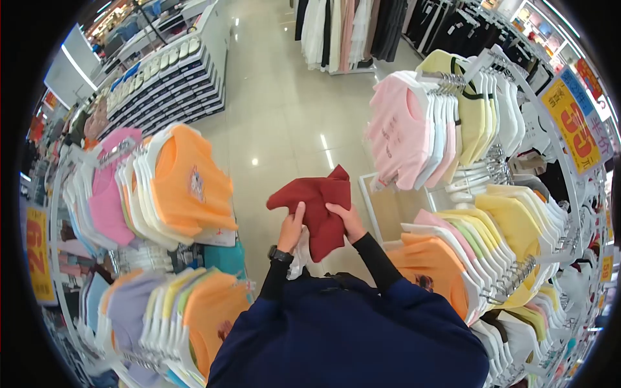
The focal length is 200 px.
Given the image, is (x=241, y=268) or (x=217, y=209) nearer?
(x=217, y=209)

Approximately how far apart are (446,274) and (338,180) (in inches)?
17.88

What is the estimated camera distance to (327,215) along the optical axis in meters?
0.467

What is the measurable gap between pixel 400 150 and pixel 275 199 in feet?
1.686

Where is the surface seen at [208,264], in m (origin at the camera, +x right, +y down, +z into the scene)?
(-0.821, 0.445, 1.174)

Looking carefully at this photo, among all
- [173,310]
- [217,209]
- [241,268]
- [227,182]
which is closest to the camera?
[173,310]

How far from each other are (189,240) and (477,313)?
1.107m

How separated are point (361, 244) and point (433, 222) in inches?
11.97

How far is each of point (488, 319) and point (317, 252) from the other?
2.786 feet

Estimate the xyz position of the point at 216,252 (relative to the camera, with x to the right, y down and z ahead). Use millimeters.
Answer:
(-751, 360, 1195)

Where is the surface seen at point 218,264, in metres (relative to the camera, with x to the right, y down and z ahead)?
(-0.742, 0.438, 1.184)

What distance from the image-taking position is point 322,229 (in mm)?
460

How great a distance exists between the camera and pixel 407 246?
687mm

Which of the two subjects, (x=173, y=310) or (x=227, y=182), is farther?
(x=227, y=182)

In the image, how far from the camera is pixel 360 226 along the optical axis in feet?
1.487

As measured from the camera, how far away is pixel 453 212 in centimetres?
62.0

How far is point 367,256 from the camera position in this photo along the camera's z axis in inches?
18.28

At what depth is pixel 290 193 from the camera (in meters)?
0.481

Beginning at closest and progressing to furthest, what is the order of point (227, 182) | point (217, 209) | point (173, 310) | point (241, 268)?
point (173, 310), point (217, 209), point (227, 182), point (241, 268)

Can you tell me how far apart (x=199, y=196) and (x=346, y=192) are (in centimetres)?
64.2

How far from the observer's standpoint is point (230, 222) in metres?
0.954

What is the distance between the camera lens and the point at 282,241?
46.7 centimetres
